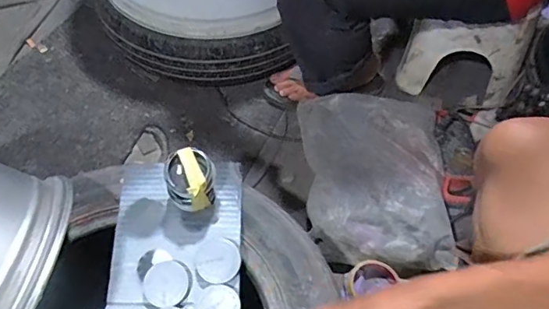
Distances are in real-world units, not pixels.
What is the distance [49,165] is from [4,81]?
0.806 ft

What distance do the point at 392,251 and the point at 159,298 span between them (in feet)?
1.233

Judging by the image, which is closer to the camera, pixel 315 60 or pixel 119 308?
pixel 119 308

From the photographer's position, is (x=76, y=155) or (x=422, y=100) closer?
(x=76, y=155)

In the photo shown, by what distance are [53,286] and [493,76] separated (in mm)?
883

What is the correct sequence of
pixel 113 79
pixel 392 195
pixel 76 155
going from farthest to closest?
1. pixel 113 79
2. pixel 76 155
3. pixel 392 195

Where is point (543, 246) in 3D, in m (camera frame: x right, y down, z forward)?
(0.245, 0.084, 0.443)

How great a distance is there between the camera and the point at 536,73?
987 millimetres

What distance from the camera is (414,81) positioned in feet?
3.344

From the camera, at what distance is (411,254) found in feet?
2.575

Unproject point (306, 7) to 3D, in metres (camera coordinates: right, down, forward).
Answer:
(0.044, -0.205, 0.673)

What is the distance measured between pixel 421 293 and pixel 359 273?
0.423m

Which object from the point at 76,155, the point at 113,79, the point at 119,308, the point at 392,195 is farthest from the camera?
the point at 113,79

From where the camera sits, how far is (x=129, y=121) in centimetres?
97.9

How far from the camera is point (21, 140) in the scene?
37.06 inches

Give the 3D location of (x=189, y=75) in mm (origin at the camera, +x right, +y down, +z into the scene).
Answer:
(-175, -162, 998)

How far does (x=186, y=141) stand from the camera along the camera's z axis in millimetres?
954

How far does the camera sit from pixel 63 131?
3.162ft

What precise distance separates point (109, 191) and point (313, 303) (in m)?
0.326

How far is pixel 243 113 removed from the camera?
3.300 feet

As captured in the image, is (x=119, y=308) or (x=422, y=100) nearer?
(x=119, y=308)

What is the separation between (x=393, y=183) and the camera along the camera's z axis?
0.804 meters

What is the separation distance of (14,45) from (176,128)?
1.465 ft
